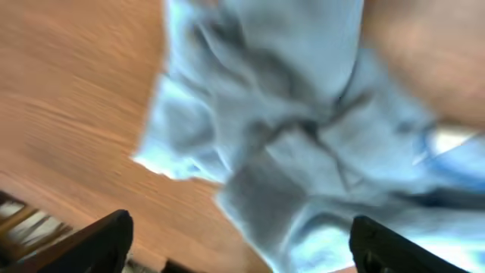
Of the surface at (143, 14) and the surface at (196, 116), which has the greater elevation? It's the surface at (196, 116).
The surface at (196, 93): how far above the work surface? Its height is 2.4 centimeters.
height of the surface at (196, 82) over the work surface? Its height is 2.3 centimeters.
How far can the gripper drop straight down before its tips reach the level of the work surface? The drop is 9.5 centimeters.
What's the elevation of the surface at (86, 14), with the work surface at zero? Its height is 0.0 centimeters.
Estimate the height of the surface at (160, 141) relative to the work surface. Its height is 3.8 centimeters.
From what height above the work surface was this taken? It's 15.3 centimeters up.
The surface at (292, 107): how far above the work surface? Its height is 1.5 centimeters.
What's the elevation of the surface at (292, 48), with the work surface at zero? Its height is 1.8 centimeters.
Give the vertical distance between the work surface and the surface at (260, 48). Its height is 1.6 centimeters.
